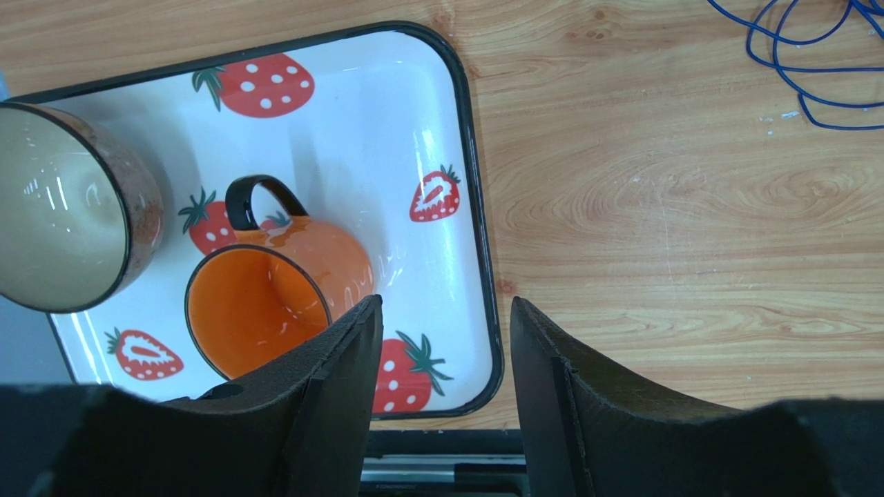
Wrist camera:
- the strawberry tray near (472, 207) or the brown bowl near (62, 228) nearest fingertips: The strawberry tray.
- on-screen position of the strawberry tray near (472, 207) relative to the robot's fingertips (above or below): Above.
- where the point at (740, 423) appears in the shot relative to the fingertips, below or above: Below.
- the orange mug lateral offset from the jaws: 7cm left.
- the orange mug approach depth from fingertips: 7cm.
